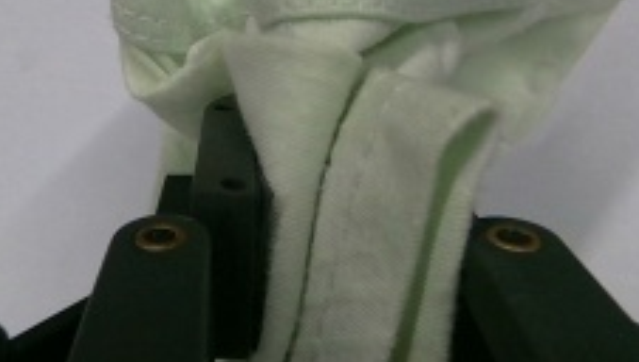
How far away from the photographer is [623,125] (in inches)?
7.25

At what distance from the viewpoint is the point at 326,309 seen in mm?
78

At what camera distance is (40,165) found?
0.608ft

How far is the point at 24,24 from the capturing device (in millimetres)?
207

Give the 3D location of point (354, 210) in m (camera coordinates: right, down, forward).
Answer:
(0.004, 0.004, 0.078)

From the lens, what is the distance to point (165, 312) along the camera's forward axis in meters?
0.062

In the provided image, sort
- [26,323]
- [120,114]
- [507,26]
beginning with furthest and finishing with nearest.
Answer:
[120,114]
[26,323]
[507,26]

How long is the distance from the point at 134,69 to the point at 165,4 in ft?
0.051

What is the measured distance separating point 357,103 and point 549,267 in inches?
1.19

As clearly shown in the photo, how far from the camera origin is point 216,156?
0.086m

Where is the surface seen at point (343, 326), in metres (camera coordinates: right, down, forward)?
(0.003, 0.018, 0.077)

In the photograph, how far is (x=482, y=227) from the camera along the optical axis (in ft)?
0.268

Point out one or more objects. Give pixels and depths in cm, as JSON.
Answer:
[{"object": "cloth", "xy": [366, 21], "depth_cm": 8.9}]

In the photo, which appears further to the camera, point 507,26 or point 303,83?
point 507,26

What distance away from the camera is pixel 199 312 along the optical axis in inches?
2.45

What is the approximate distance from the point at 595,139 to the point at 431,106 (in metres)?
0.125

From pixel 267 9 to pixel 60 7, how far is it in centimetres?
15.2

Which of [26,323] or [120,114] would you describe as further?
[120,114]
